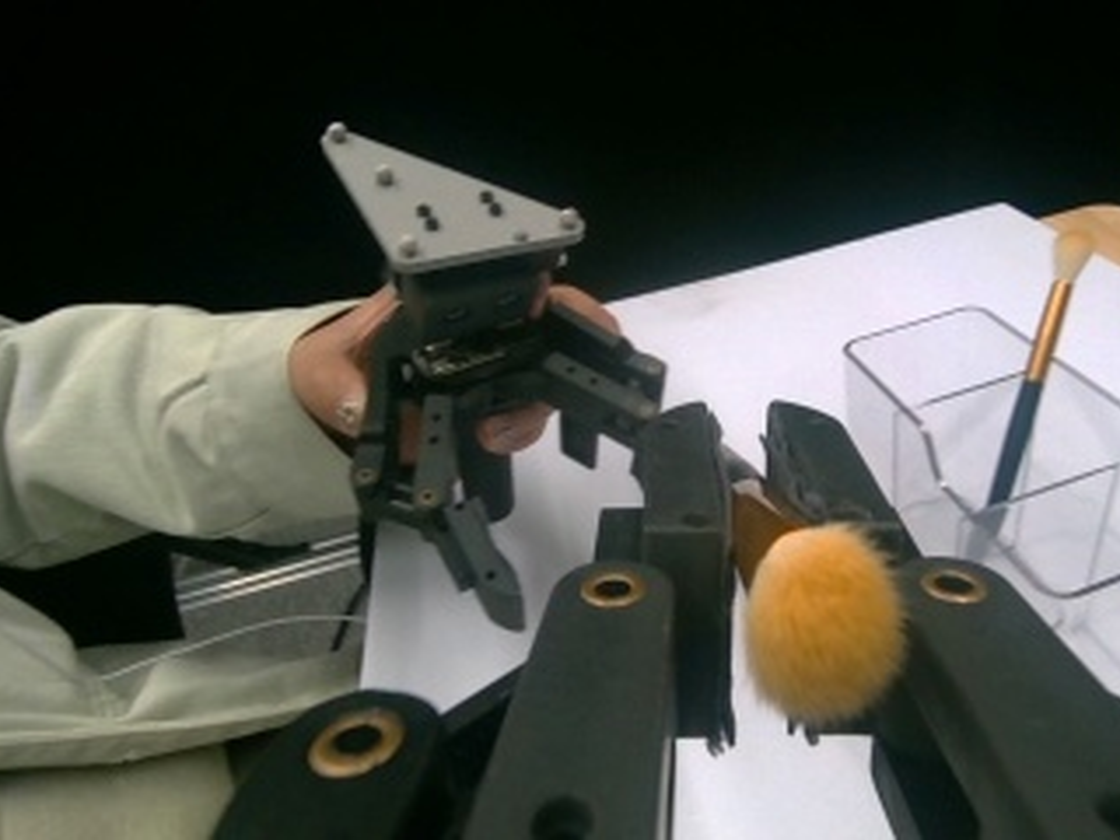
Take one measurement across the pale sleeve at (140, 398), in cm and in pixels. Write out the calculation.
True size: about 11.4 cm
Edge pixels: (139, 305), (143, 529)
Size in the image = sqrt((143 - 139)^2 + (529 - 305)^2) = 224 px
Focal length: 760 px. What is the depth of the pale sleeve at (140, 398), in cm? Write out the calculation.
Depth = focal length * true size / size in the image = 760 * 11.4 / 224 = 38.7 cm
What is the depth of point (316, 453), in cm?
35.5
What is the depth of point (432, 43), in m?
0.79
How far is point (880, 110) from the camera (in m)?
1.09
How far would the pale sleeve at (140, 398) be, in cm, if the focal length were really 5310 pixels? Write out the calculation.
Depth = focal length * true size / size in the image = 5310 * 11.4 / 224 = 270.2 cm
